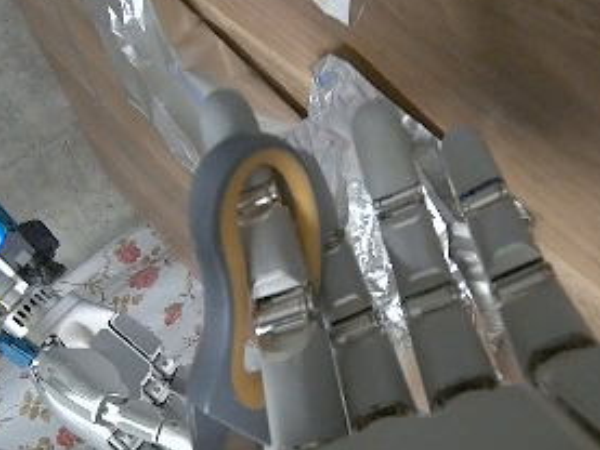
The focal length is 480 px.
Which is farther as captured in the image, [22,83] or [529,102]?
[22,83]

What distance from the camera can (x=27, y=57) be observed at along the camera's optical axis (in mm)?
921

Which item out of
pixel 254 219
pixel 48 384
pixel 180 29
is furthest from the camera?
pixel 180 29

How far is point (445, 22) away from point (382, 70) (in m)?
0.045

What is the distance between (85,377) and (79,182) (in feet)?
2.861

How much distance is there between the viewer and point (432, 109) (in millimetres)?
234

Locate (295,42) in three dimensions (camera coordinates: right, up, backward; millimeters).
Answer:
(-2, 93, -291)

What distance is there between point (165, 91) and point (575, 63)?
269mm

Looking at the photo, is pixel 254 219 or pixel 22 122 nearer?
pixel 254 219

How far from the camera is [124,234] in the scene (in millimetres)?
1165

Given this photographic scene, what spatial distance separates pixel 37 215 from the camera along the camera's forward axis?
1058 mm

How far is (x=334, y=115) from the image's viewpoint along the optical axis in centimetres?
28.9

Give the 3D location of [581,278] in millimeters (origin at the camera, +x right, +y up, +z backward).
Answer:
(126, -22, -212)

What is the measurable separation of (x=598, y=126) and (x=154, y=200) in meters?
0.782

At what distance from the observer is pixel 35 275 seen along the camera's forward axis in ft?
1.109

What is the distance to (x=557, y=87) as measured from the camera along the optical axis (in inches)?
7.09

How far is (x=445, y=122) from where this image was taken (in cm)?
23.2
